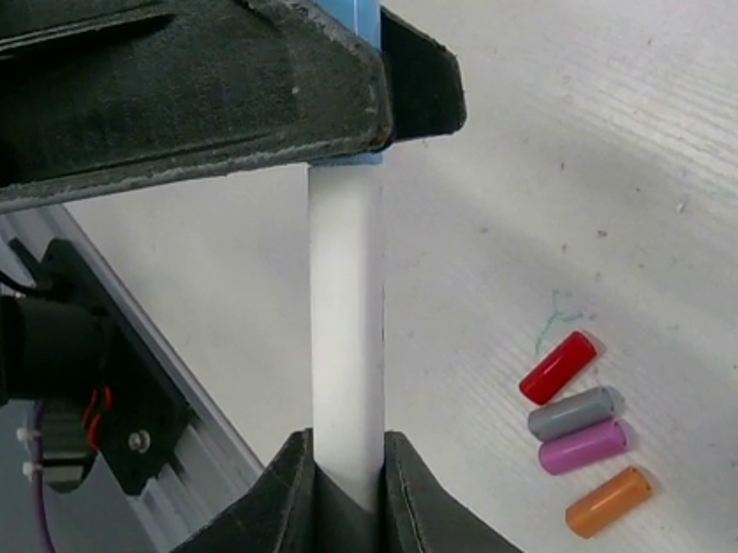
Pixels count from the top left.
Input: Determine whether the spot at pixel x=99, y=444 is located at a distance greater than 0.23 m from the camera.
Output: yep
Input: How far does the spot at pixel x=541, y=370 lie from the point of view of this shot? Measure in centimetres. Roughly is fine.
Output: The spot at pixel x=541, y=370 has a depth from the camera of 26 cm.
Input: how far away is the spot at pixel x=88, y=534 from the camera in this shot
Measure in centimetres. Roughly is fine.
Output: Seen from the camera, the spot at pixel x=88, y=534 lies at a depth of 43 cm.
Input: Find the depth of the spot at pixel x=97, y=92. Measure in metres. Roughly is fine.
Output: Relative to the camera, the spot at pixel x=97, y=92 sits at a depth of 0.11 m.
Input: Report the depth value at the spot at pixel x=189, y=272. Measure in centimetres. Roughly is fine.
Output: In camera coordinates, the spot at pixel x=189, y=272 has a depth of 42 cm.
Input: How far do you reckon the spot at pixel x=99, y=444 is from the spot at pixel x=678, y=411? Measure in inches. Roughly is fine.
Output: Straight-line distance, the spot at pixel x=99, y=444 to the spot at pixel x=678, y=411: 13 in.
